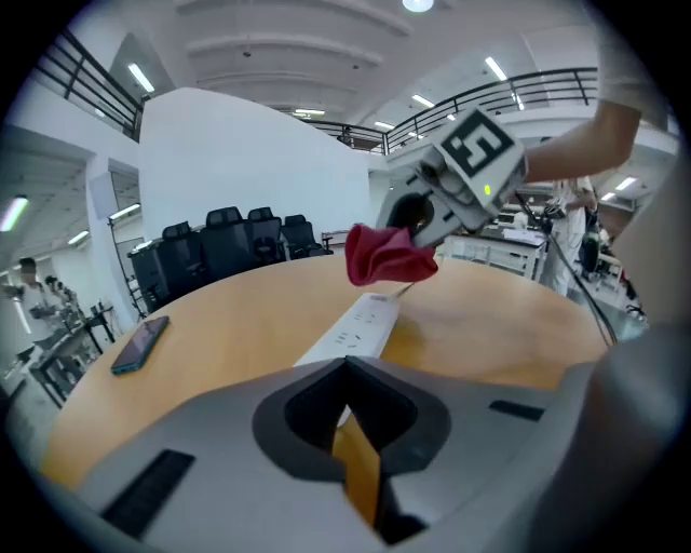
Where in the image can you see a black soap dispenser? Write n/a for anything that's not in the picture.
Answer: n/a
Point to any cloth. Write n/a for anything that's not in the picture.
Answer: <389, 255>
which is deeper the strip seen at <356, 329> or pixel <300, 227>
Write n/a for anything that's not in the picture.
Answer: pixel <300, 227>
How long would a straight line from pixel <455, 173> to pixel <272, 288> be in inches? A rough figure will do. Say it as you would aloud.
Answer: seventeen inches
